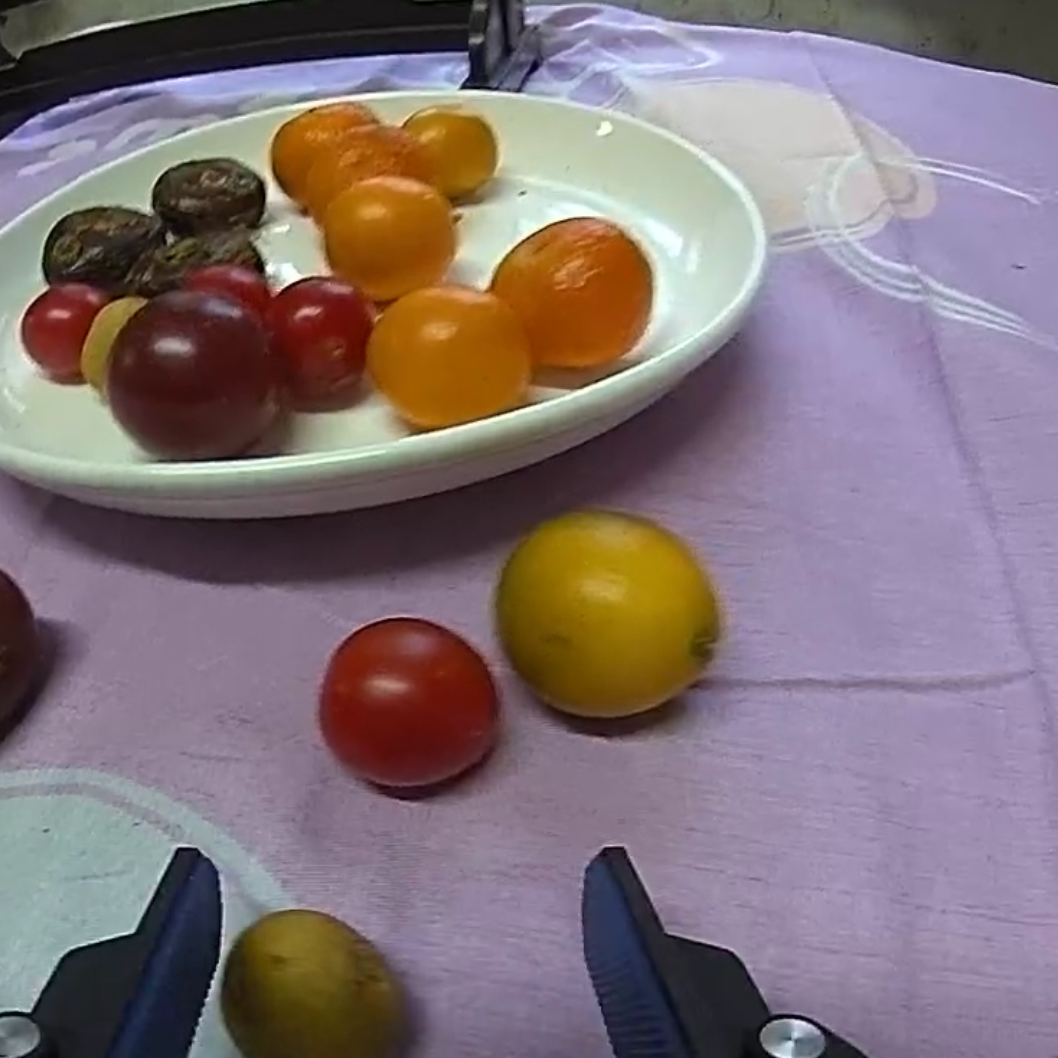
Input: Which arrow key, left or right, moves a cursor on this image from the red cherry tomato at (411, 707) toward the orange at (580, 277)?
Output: right
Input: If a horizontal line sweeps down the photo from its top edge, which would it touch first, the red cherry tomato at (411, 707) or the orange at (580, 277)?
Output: the orange
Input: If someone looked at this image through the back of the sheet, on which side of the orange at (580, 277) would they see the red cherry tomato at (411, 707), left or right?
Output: right
